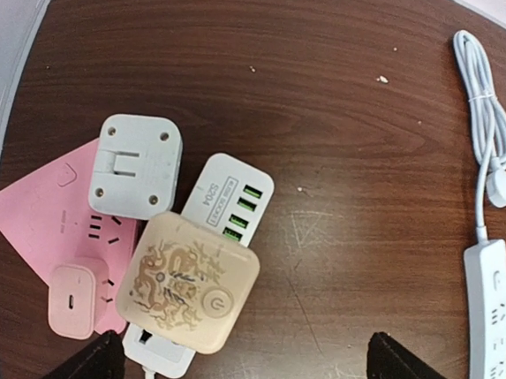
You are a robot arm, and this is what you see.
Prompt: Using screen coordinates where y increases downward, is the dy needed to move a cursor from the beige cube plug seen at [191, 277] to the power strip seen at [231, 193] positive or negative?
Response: Negative

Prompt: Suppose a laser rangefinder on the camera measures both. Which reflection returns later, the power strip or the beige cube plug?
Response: The power strip

